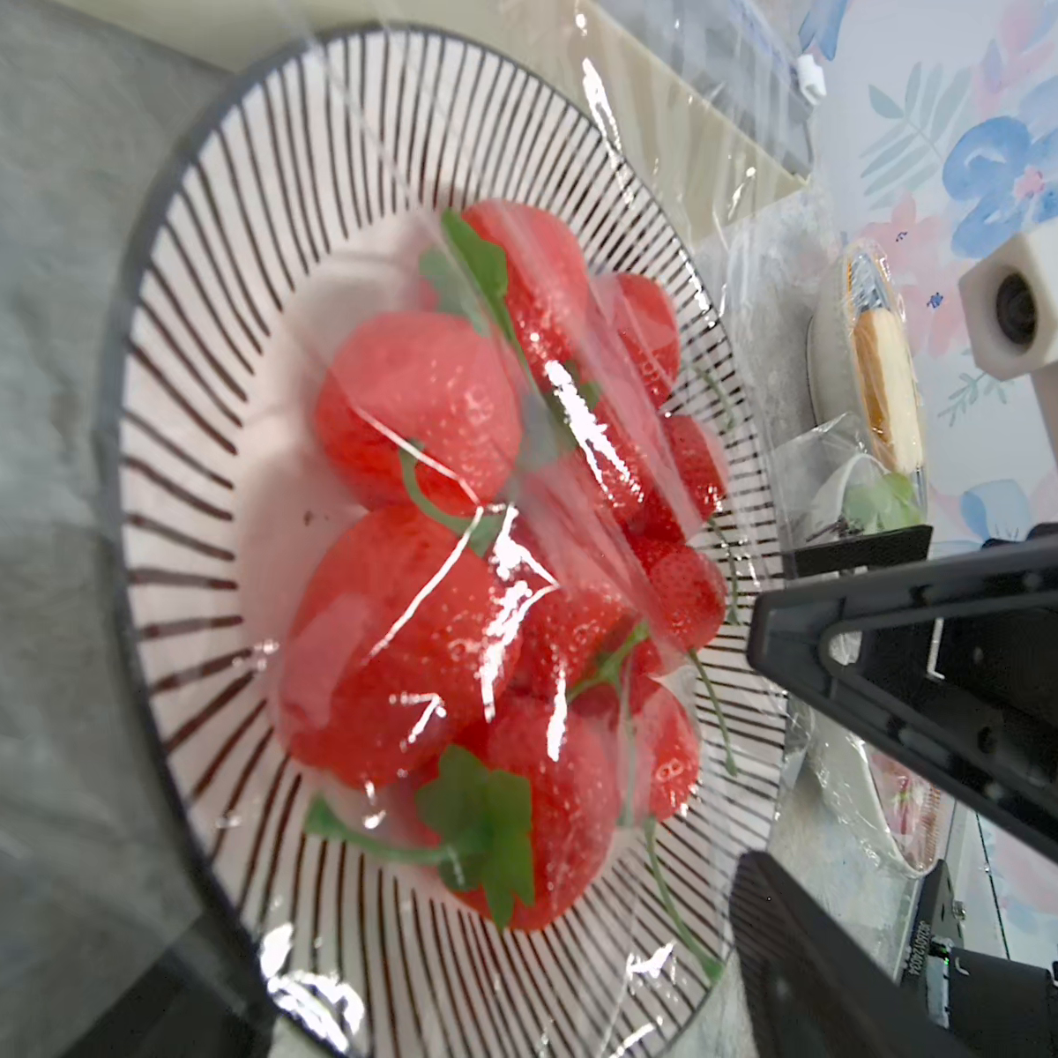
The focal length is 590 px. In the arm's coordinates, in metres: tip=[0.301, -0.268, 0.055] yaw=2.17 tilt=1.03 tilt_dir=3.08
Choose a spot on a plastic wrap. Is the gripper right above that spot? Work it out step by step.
Plastic wrap: pixel (445, 523)
Spot straight below the gripper: (519, 873)
Gap right in the picture ≈ -0.018 m
Gap up in the picture ≈ 0.051 m
Picture right, in the arm's axes = (cos(yaw), sin(yaw)) = (cos(2.17), sin(2.17)) = (-0.564, 0.826)
Picture up, in the arm's axes = (-sin(yaw), cos(yaw)) = (-0.826, -0.564)
Move = gap right * picture right + gap up * picture up = -0.018 * (-0.564, 0.826) + 0.051 * (-0.826, -0.564) = (-0.032, -0.044) m
Goal = tip + move = (0.301, -0.268) + (-0.032, -0.044) = (0.269, -0.312) m
Distance to move = sqrt((-0.032)^2 + (-0.044)^2) = 0.054 m
Lined up (within 0.02 m)? 0.054 >= 0.02, so no
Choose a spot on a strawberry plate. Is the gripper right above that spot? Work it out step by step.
Strawberry plate: pixel (375, 130)
Spot straight below the gripper: (519, 873)
Gap right in the picture ≈ -0.033 m
Gap up in the picture ≈ 0.120 m
Picture right, in the arm's axes = (cos(yaw), sin(yaw)) = (cos(2.17), sin(2.17)) = (-0.564, 0.826)
Picture up, in the arm's axes = (-sin(yaw), cos(yaw)) = (-0.826, -0.564)
Move = gap right * picture right + gap up * picture up = -0.033 * (-0.564, 0.826) + 0.120 * (-0.826, -0.564) = (-0.081, -0.095) m
Goal = tip + move = (0.301, -0.268) + (-0.081, -0.095) = (0.220, -0.363) m
Distance to move = sqrt((-0.081)^2 + (-0.095)^2) = 0.125 m
Lined up (within 0.02 m)? 0.125 >= 0.02, so no
